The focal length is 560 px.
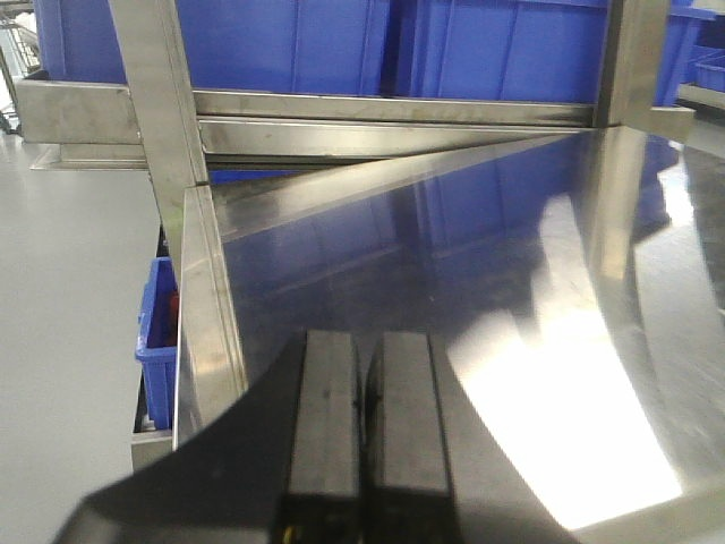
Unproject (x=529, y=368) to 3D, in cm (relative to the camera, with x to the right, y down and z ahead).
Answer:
(10.6, 7.1, 33.0)

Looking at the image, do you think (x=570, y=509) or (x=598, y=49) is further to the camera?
(x=598, y=49)

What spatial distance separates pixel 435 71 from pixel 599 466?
60.4 cm

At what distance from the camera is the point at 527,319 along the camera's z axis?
377mm

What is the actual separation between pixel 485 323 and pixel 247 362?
0.156 m

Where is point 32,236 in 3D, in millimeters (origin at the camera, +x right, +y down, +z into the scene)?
(-1365, -47, 2445)

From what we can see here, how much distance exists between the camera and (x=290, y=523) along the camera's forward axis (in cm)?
6.9

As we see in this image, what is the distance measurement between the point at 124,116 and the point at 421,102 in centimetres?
36.3

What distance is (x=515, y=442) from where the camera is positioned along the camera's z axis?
0.278m

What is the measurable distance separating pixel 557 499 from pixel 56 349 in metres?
1.693

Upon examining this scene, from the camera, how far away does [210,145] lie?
0.645 m

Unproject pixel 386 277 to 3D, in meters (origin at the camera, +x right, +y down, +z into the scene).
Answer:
(0.030, 0.023, 0.437)

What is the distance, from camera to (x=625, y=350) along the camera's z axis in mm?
345

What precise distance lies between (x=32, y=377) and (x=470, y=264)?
1477 millimetres

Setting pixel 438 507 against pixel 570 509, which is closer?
pixel 438 507

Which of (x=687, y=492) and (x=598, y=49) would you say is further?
(x=598, y=49)

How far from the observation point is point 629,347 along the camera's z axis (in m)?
0.347

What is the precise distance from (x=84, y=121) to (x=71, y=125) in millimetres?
14

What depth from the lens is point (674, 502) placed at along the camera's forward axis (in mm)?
246

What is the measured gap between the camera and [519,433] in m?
0.283

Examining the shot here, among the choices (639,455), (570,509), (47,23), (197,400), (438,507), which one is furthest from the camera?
(47,23)

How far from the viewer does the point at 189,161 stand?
635mm

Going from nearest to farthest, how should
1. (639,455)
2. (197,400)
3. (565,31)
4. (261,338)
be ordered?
1. (639,455)
2. (197,400)
3. (261,338)
4. (565,31)
